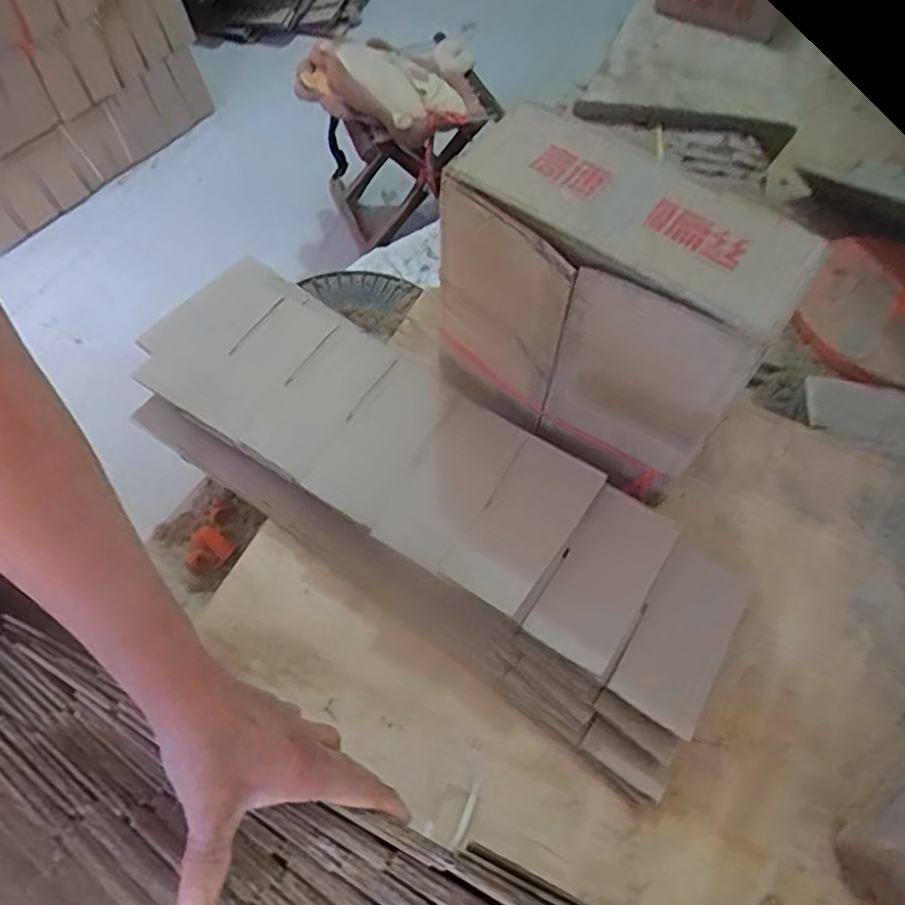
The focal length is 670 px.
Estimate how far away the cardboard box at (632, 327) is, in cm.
60.7
